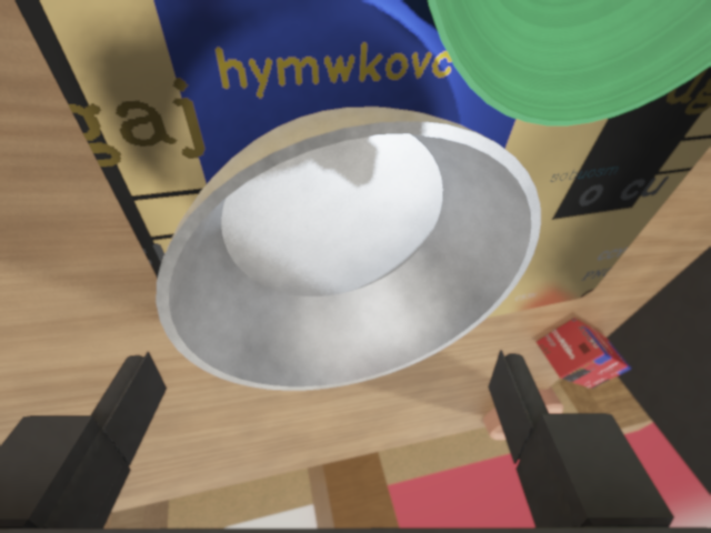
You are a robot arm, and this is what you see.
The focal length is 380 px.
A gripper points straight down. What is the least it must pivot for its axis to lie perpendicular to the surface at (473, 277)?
Approx. 71°.
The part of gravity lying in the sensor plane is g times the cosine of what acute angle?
Approx. 40°.
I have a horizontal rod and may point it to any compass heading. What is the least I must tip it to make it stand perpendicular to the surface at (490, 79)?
Approx. 37°.
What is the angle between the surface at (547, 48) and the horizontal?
Approx. 43°.
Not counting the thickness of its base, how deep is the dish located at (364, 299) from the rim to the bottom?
Approx. 0.040 m.
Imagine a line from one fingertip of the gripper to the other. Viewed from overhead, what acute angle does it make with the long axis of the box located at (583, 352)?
Approx. 42°.
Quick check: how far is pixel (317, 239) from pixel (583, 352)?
Approx. 0.242 m.
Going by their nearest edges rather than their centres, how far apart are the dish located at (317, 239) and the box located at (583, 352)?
Approx. 0.172 m.
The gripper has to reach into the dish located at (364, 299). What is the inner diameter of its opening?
Approx. 0.123 m.
